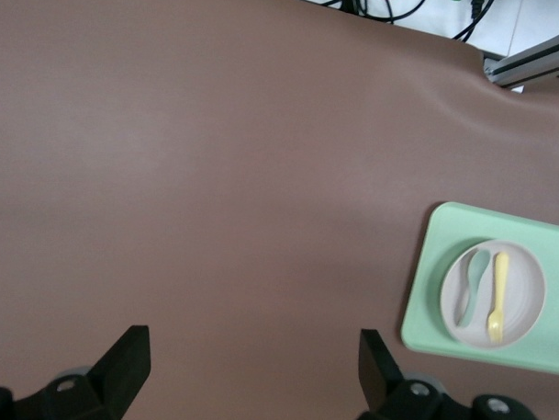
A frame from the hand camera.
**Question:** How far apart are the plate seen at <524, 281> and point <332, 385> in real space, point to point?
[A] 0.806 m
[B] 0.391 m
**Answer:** [B]

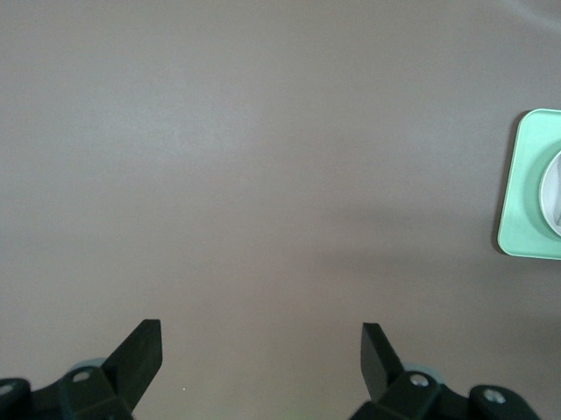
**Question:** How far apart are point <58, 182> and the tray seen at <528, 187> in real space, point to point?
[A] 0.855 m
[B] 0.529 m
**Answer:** [A]

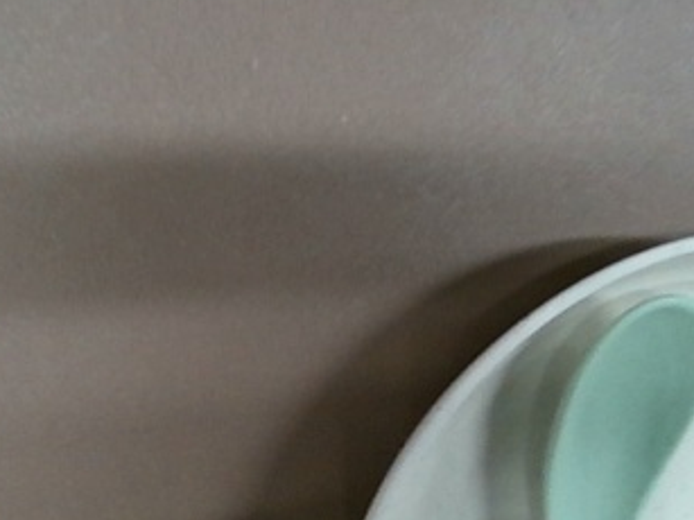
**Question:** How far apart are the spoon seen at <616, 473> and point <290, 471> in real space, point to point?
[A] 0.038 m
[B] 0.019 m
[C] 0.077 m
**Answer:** [C]

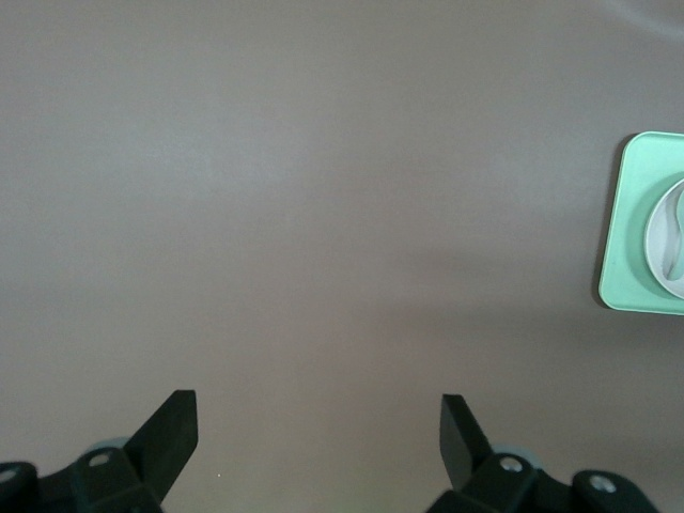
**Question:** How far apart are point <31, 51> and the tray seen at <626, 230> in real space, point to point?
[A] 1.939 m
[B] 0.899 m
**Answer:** [B]

